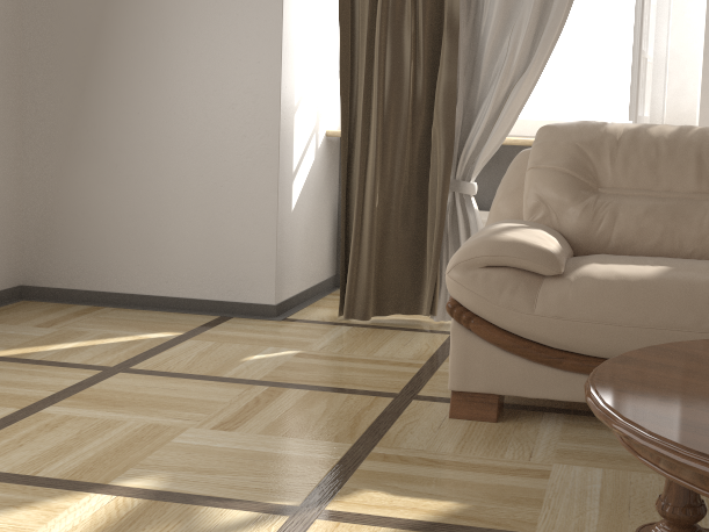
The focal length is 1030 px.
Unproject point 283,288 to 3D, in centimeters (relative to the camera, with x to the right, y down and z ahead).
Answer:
(-31, 10, 455)

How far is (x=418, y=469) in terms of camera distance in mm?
2634

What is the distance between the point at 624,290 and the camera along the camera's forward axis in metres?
2.88

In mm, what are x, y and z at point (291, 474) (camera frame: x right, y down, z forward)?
(-152, 513, 2590)

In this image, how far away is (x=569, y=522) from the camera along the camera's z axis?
2.31 meters

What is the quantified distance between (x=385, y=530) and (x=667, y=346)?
75cm

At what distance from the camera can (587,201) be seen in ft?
11.1

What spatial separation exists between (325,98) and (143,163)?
937 mm

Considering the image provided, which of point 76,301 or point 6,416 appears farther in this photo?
point 76,301

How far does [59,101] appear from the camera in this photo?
181 inches

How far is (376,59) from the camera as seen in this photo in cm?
427

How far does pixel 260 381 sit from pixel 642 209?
1.38 meters

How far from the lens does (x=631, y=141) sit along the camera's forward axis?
347 centimetres

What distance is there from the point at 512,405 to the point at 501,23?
69.4 inches

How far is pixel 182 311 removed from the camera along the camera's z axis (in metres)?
4.54

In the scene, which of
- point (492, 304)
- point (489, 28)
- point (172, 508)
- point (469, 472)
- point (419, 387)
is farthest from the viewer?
point (489, 28)

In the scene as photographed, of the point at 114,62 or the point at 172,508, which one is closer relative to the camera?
the point at 172,508

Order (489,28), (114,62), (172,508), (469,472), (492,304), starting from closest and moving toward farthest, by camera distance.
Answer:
(172,508), (469,472), (492,304), (489,28), (114,62)

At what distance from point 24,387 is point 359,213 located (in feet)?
5.24

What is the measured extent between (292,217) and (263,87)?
0.60m

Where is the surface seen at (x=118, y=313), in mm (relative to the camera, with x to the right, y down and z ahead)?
(-1000, 198, 4507)

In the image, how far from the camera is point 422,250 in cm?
447

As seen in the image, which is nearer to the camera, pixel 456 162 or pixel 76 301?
pixel 456 162
